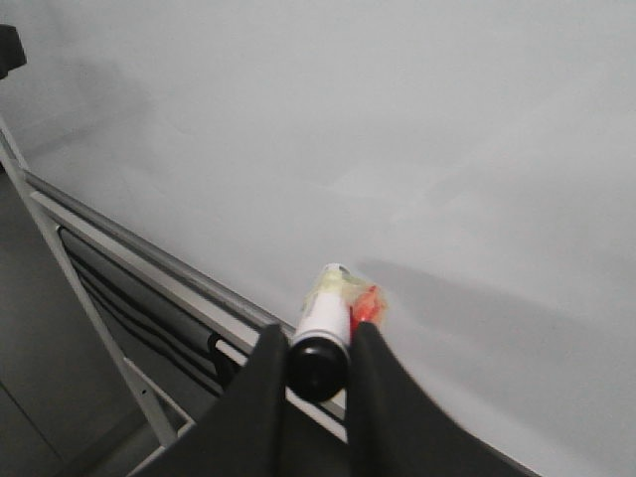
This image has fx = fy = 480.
Which is farther out, pixel (15, 67) or pixel (78, 272)? Tell me briefly.

Pixel (78, 272) is further away.

Checking: how far is pixel (449, 280) from my camera right now? (Unit: mm) Tell me briefly.

227 mm, roughly.

Is pixel (447, 133) farther from the camera than pixel (429, 328), or is it the other way around? Tell me briefly.

I think pixel (429, 328).

Can you tell if pixel (541, 174) is more than 400 mm away from the camera? Answer yes or no.

no

So is pixel (454, 352) further from the camera than 600 mm, would you say? Answer yes or no.

no

